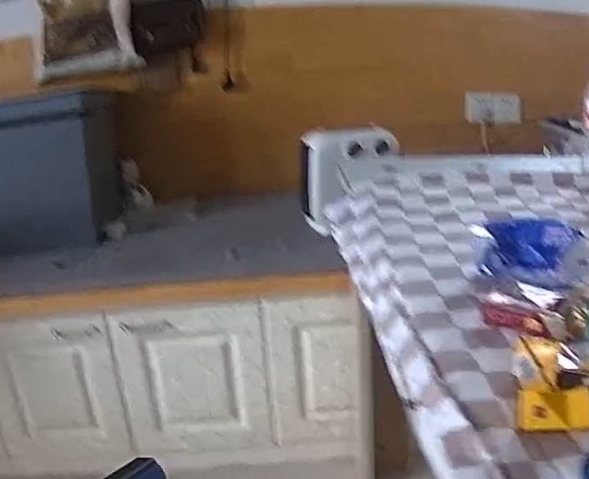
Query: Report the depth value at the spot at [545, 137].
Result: Approx. 1.84 m
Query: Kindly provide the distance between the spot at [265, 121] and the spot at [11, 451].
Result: Approx. 1.12 m
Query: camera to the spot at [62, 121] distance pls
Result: Approx. 1.43 m
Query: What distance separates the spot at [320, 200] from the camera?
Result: Approx. 1.49 m
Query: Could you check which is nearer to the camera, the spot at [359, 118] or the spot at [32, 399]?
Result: The spot at [32, 399]
